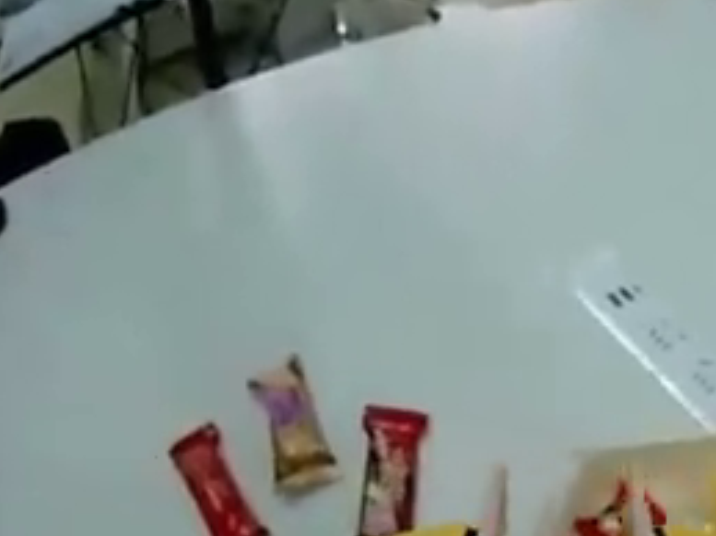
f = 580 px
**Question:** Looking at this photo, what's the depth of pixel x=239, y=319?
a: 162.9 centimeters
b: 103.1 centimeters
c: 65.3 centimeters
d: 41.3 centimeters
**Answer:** d

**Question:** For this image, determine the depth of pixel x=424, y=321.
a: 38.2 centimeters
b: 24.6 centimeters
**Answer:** a

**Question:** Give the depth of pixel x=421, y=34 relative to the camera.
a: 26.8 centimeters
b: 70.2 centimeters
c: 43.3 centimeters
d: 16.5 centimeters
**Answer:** b

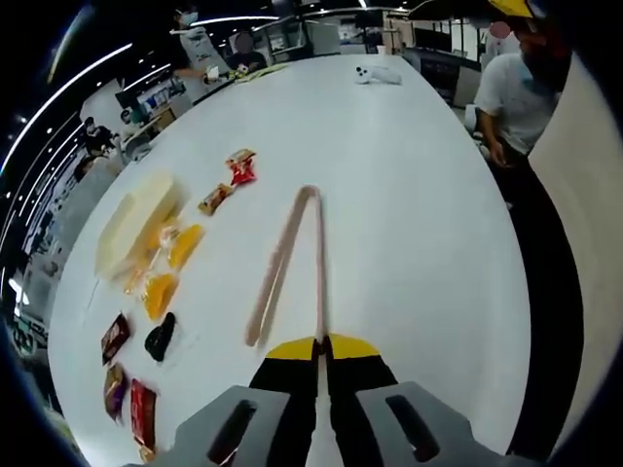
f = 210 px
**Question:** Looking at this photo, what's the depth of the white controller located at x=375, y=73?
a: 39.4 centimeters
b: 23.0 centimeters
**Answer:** a

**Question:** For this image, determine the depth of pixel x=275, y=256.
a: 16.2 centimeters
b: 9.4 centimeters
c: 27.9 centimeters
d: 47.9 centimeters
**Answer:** a

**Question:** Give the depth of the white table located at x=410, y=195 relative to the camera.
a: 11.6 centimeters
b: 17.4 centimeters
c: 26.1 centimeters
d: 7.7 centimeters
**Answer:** b

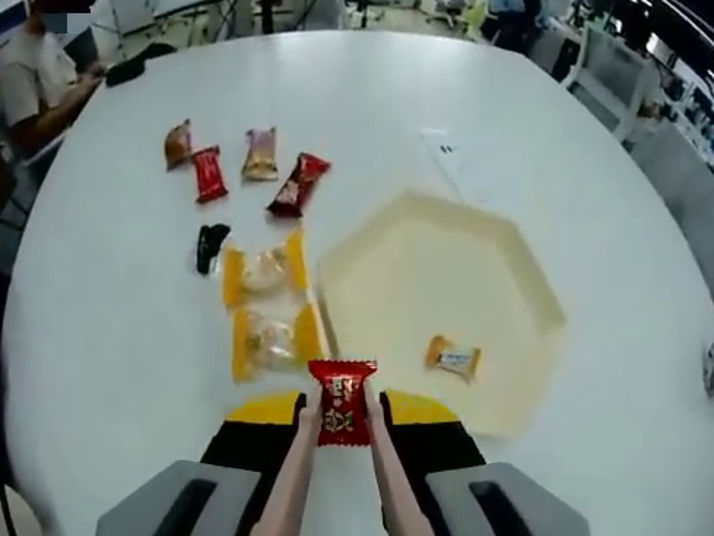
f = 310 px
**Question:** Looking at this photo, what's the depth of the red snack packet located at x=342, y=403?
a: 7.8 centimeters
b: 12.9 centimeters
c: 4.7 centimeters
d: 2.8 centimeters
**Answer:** b

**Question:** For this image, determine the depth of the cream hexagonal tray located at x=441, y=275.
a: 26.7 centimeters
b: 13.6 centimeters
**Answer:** a

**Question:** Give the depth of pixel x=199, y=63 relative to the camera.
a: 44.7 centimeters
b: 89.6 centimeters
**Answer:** a

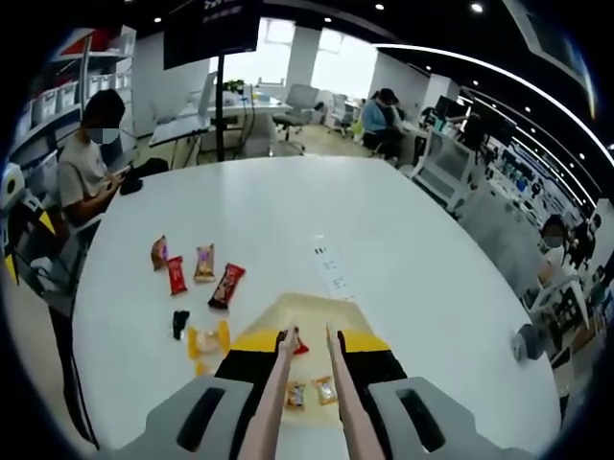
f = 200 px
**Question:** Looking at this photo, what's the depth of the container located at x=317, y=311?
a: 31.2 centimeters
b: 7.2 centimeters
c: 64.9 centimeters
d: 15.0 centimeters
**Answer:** a

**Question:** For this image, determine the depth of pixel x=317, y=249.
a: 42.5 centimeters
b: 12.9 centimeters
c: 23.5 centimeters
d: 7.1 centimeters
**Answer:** a

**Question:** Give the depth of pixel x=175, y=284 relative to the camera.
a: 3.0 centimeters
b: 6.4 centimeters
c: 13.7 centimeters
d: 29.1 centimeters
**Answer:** d

